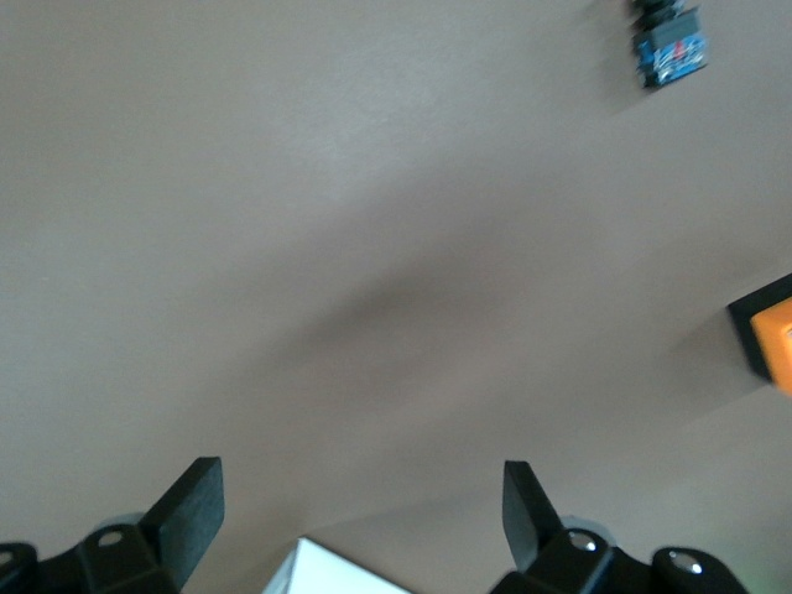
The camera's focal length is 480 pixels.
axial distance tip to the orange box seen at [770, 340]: 8.6 in
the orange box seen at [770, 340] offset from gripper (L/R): right: 12.4 in
